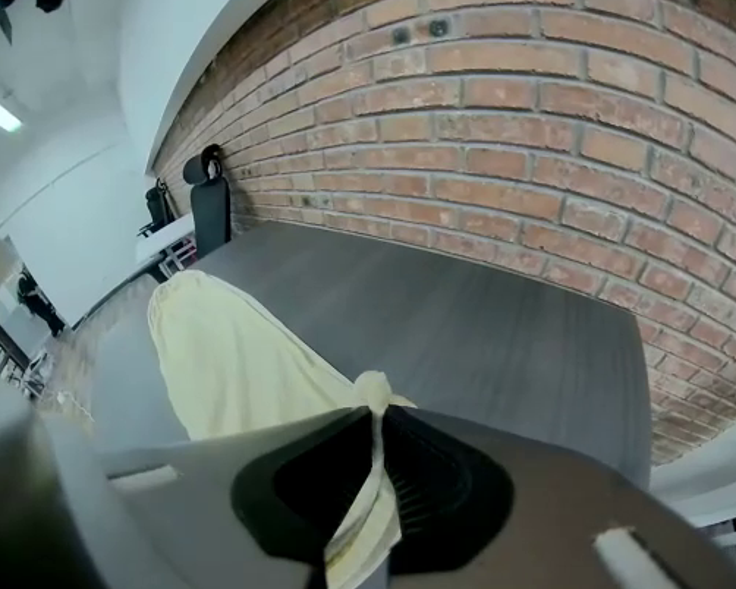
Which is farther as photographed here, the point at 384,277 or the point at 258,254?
the point at 258,254

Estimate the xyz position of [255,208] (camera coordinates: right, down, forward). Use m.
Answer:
(-0.511, -0.389, 0.919)

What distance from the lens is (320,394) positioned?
27.3 cm

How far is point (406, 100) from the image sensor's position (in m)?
0.329

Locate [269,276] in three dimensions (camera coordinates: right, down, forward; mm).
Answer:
(-247, -46, 529)

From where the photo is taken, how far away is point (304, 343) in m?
0.348

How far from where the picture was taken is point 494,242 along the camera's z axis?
39.4cm

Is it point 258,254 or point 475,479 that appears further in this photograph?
point 258,254

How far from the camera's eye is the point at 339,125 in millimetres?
444

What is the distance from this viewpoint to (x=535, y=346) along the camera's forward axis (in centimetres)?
26.9

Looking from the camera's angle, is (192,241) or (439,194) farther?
(192,241)

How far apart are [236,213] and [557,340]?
1394 millimetres

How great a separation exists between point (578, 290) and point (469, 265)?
228 millimetres

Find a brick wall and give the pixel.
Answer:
[575,119]

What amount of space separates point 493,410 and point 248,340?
392mm

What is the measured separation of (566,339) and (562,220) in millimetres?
200

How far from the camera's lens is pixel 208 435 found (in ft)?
0.779

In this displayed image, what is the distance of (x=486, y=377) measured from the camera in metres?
0.255
